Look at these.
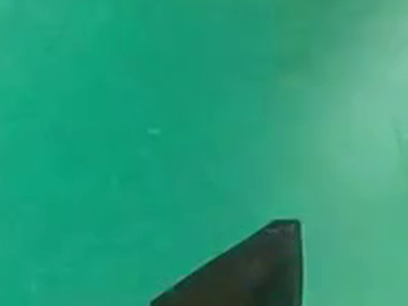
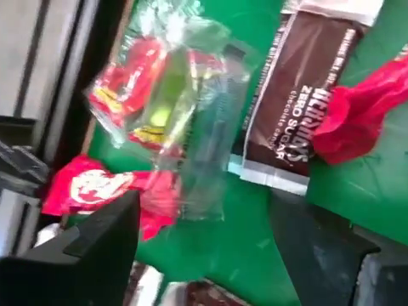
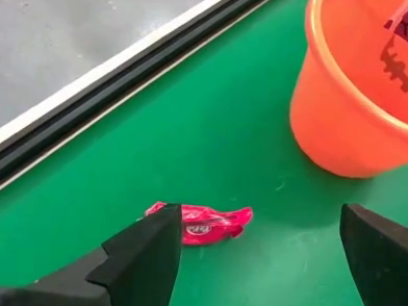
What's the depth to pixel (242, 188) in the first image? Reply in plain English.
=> Relative to the camera, pixel (242, 188) in the first image sits at a depth of 303 millimeters.
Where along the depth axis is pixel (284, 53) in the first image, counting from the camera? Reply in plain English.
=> The camera's distance to pixel (284, 53) in the first image comes out to 306 millimeters.
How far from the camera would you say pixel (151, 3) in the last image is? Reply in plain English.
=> Looking through the camera, pixel (151, 3) in the last image is about 1531 millimeters away.
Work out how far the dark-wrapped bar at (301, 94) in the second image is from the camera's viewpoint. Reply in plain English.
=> The camera depth at the dark-wrapped bar at (301, 94) in the second image is 102 millimeters.
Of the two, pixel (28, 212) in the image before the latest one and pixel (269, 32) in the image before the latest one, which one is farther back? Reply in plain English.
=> Given pixel (28, 212) in the image before the latest one and pixel (269, 32) in the image before the latest one, the farther one from the lens is pixel (28, 212) in the image before the latest one.
